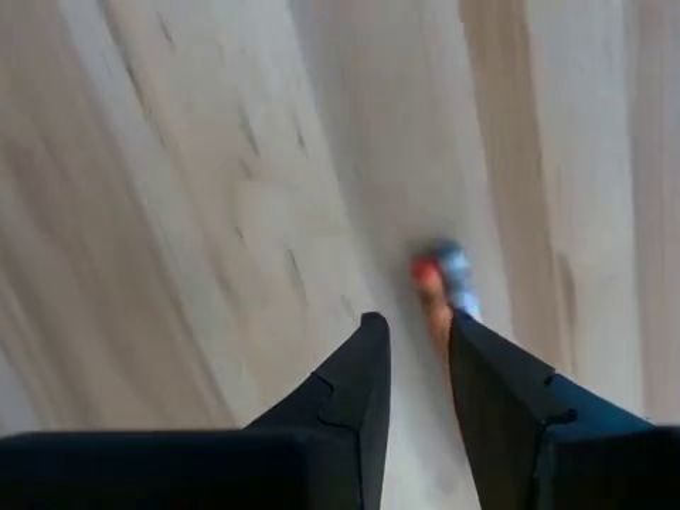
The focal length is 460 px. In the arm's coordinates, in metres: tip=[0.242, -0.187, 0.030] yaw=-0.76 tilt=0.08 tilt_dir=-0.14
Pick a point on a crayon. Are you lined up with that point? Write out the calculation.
Crayon: pixel (438, 278)
Going straight down, the gripper lands at: (407, 275)
Offset right in the picture ≈ 0.010 m
Offset up in the picture ≈ 0.000 m
Picture right, in the arm's axes = (cos(yaw), sin(yaw)) = (cos(-0.76), sin(-0.76)) = (0.725, -0.689)
Picture up, in the arm's axes = (-sin(yaw), cos(yaw)) = (0.689, 0.725)
Move = offset right × picture right + offset up × picture up = 0.010 × (0.725, -0.689) + 0.000 × (0.689, 0.725) = (0.007, -0.007) m
Goal = tip + move = (0.242, -0.187) + (0.007, -0.007) = (0.249, -0.194) m
Distance to move = √(0.007² + (-0.007)²) = 0.010 m
Lined up (within 0.02 m)? 0.010 < 0.02, so yes
